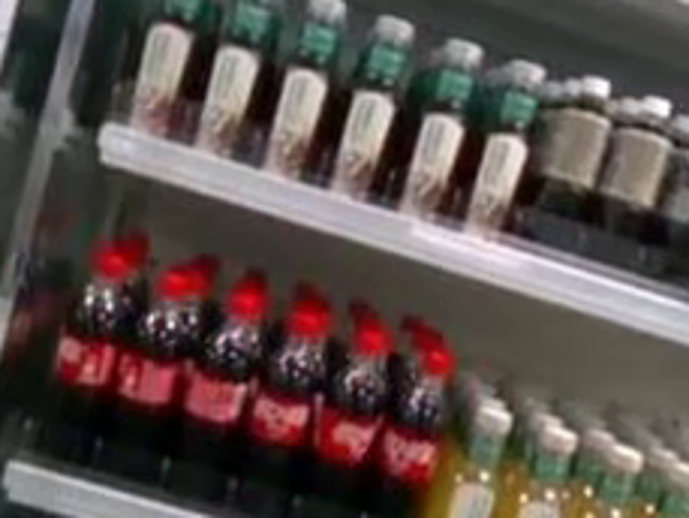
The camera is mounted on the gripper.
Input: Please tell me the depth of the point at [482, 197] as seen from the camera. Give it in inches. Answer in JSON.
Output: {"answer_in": 41.8}
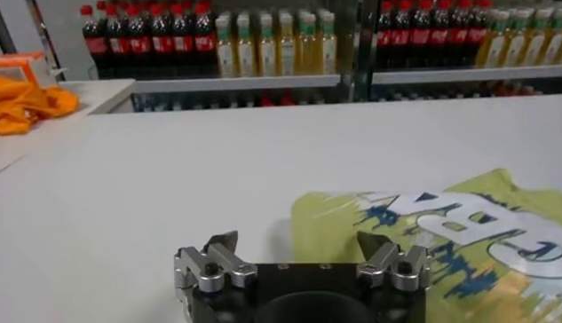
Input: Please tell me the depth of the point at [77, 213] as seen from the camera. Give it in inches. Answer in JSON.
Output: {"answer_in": 12.2}
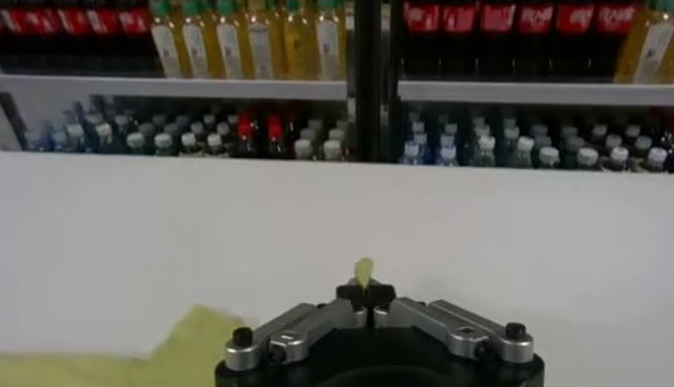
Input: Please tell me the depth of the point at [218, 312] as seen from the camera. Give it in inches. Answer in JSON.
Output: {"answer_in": 10.0}
